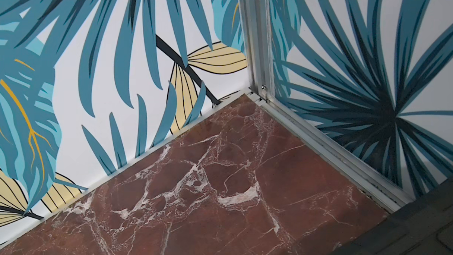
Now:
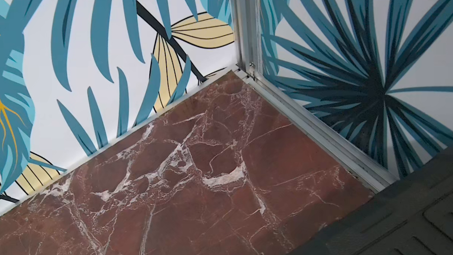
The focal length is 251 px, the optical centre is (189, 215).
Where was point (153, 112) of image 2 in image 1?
[169, 133]
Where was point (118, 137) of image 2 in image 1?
[137, 158]
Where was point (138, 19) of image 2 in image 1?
[157, 50]
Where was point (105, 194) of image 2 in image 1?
[124, 212]
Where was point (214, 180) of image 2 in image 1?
[228, 199]
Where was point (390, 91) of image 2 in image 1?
[401, 114]
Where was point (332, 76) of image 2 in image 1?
[343, 99]
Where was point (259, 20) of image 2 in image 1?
[270, 47]
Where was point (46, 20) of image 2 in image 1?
[75, 56]
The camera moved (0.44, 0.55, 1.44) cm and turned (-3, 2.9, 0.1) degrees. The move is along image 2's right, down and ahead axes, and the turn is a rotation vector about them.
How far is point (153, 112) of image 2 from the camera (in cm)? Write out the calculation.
Match in image 1: (169, 133)
Lens distortion: small, but non-square pixels can throw off triangulation
Depth ≈ 50.1 cm
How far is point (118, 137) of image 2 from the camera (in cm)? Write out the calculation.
Match in image 1: (137, 158)
Lens distortion: small, but non-square pixels can throw off triangulation
Depth ≈ 48.3 cm
